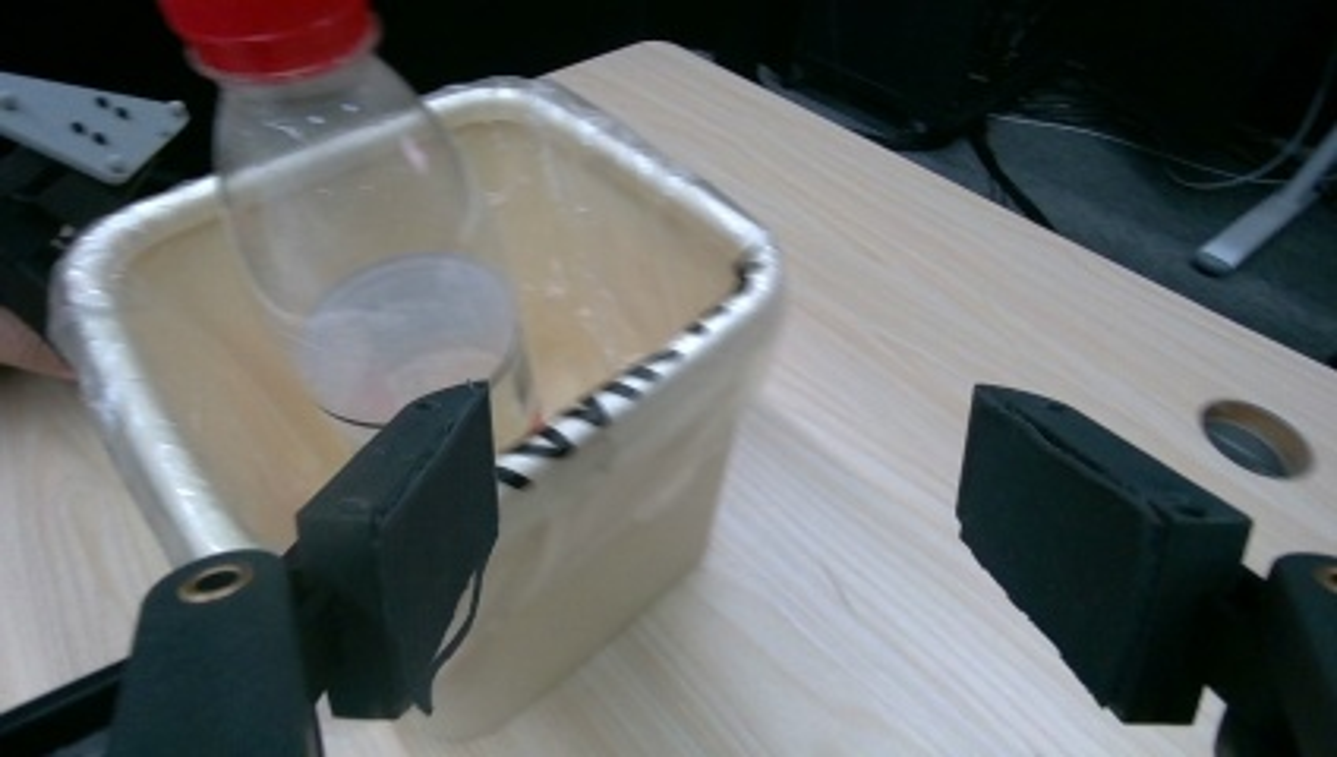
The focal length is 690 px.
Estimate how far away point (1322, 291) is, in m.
1.310
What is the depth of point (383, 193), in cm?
14.9
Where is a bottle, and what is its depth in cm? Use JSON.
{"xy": [354, 212], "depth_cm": 14.8}
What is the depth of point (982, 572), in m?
0.288
